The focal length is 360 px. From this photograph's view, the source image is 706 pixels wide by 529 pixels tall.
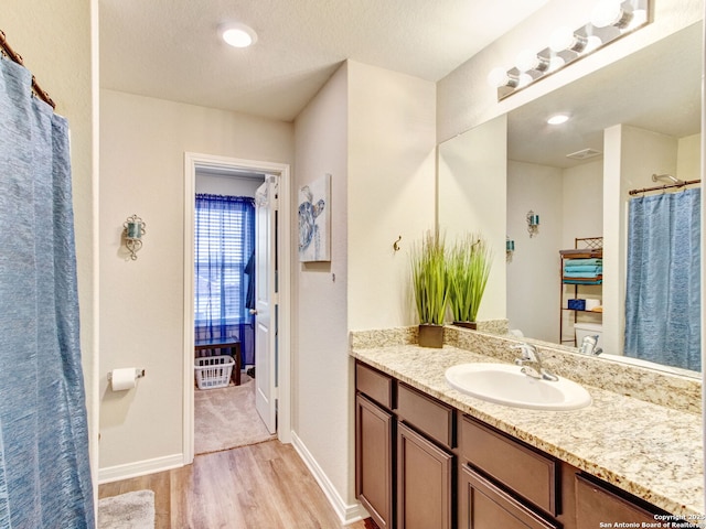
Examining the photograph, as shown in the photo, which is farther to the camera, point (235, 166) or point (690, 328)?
point (235, 166)

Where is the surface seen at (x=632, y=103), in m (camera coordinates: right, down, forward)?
(1.04, -0.60, 1.34)

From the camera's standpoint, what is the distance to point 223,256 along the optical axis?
450 centimetres

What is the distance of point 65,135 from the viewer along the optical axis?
3.46 ft

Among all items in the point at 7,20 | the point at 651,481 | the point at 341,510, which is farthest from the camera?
the point at 341,510

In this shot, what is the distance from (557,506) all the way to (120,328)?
2520 mm

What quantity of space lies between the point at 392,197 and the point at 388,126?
41 cm

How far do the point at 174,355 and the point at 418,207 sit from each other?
6.35 ft

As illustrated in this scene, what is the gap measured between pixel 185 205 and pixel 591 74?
242 centimetres

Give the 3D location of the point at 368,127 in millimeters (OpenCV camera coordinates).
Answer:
(90, -770, 2018)

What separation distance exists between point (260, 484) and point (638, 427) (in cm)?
210

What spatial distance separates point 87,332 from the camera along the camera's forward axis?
1.37 metres

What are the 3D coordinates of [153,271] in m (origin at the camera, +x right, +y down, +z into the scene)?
(-1.36, 0.05, 2.45)

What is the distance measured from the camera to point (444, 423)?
1330mm

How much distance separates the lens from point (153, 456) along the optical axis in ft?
7.99

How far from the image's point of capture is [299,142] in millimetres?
2717

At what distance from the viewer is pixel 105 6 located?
1567mm

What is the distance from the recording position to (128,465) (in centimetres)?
237

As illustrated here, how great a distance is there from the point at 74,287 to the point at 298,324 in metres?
1.74

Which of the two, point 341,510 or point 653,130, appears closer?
point 653,130

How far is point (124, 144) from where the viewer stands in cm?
237

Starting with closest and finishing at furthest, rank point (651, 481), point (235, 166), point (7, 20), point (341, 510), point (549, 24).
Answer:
point (651, 481) < point (7, 20) < point (549, 24) < point (341, 510) < point (235, 166)

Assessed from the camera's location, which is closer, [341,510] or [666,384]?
[666,384]
